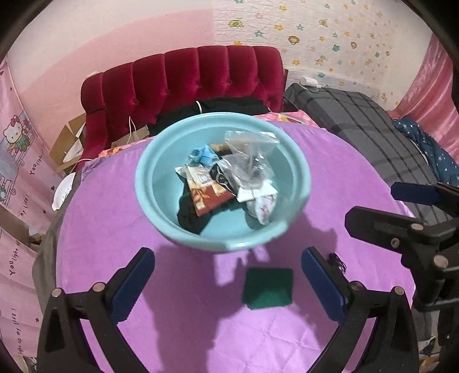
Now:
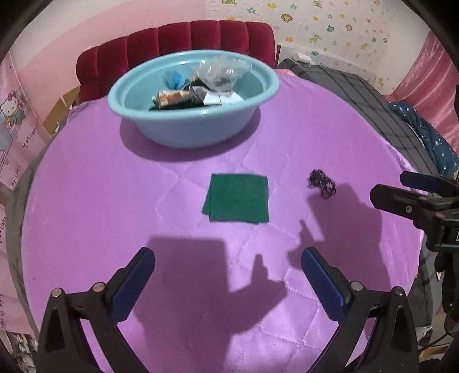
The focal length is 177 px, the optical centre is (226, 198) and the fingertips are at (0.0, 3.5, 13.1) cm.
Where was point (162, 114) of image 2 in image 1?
[201, 240]
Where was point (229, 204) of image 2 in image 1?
[262, 293]
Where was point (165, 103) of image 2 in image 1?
[202, 207]
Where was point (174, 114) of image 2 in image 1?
[214, 239]
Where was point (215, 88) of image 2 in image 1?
[247, 178]
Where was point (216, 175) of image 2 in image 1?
[250, 270]
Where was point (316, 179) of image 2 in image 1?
[332, 262]
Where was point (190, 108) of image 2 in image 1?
[225, 208]
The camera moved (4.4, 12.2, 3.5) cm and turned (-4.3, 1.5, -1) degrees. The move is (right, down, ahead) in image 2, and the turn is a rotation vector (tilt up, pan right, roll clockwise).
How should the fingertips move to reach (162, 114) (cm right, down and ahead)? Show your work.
Same point in image 1: (201, 240)
Lens distortion: too large to triangulate
Estimated depth ≈ 15.9 cm
Right of the camera ≈ -6.6 cm
Down from the camera ≈ -8.7 cm
From the fingertips = (right, down, depth) - fingertips = (-6.6, -8.7, 15.9) - (0.0, 3.5, 13.1) = (-6.6, -12.2, 2.8) cm
If I closed now, would that point be between the fingertips? no
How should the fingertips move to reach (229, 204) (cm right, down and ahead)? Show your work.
Same point in image 1: (262, 293)
Lens distortion: too large to triangulate
Estimated depth ≈ 21.2 cm
Right of the camera = (x - centre x) × depth / focal length = (229 - 226) × 21.2 / 177 = 0.4 cm
Down from the camera = (y - centre y) × depth / focal length = (204 - 198) × 21.2 / 177 = 0.7 cm
From the fingertips = (right, down, depth) - fingertips = (0.4, 0.7, 21.2) - (0.0, 3.5, 13.1) = (0.4, -2.8, 8.1) cm
If I closed now, would that point be between the fingertips? no
